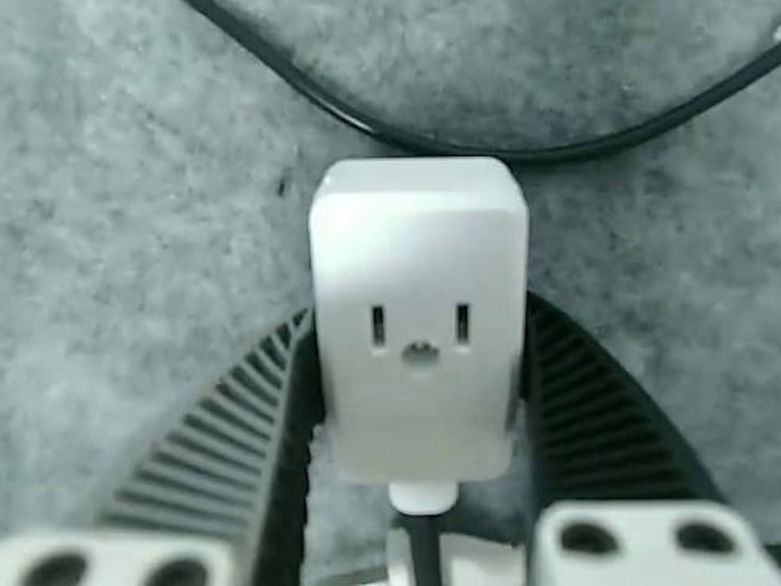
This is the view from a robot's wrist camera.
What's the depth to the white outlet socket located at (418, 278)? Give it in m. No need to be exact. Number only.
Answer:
0.10
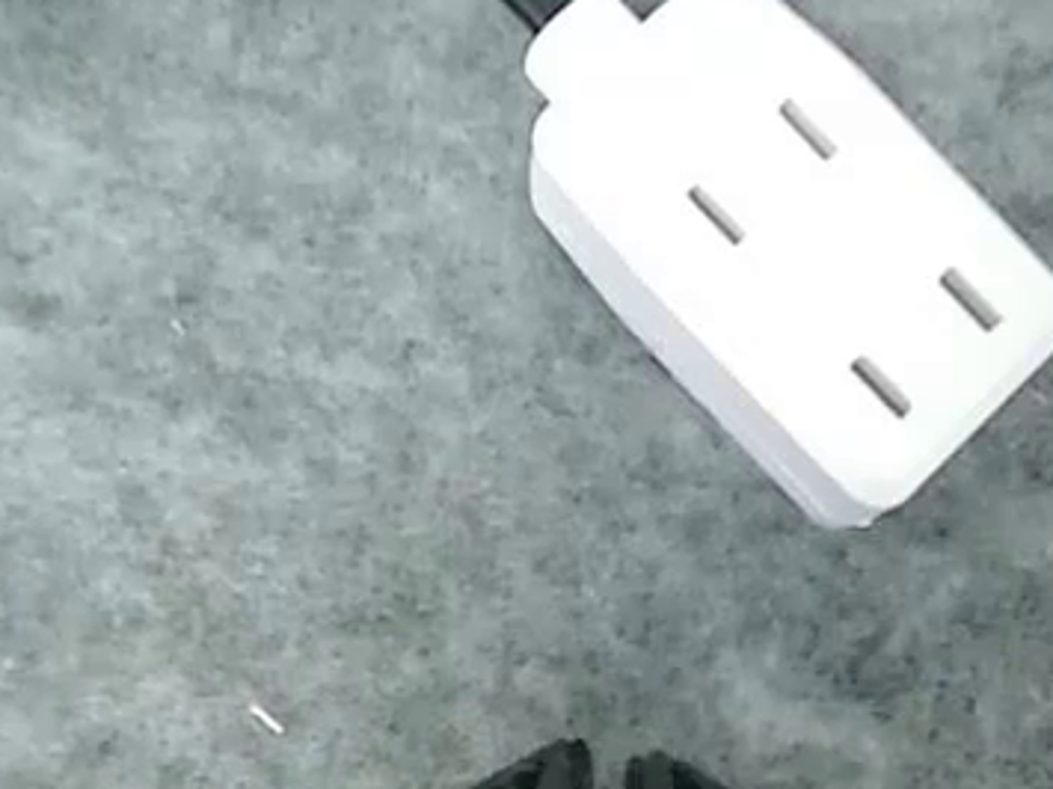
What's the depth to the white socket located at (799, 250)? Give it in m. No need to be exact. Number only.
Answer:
0.13
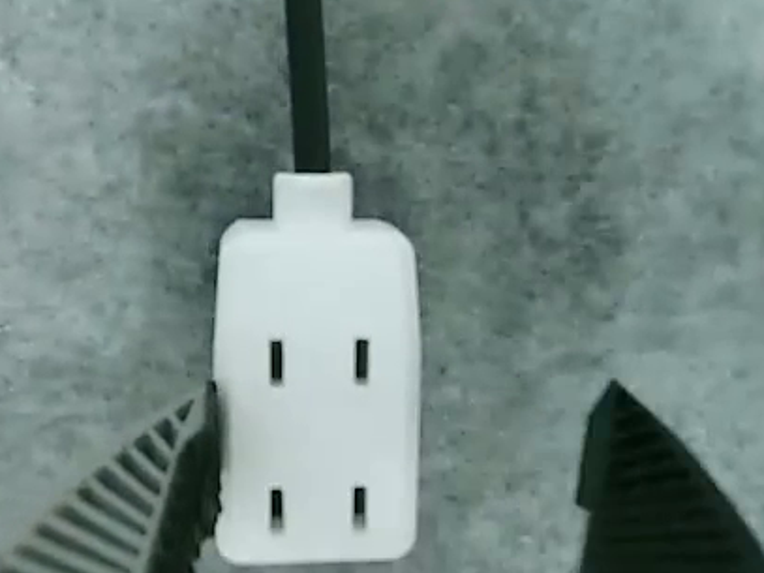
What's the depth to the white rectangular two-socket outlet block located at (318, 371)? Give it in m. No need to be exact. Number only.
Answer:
0.12
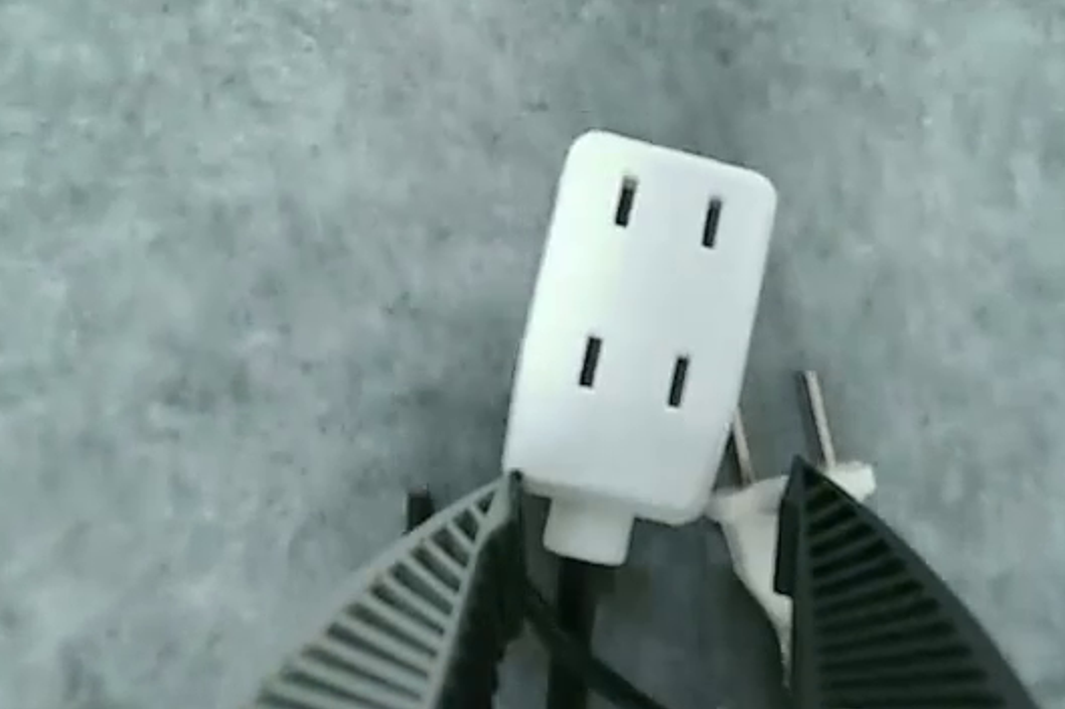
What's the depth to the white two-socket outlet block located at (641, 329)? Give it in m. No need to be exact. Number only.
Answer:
0.12
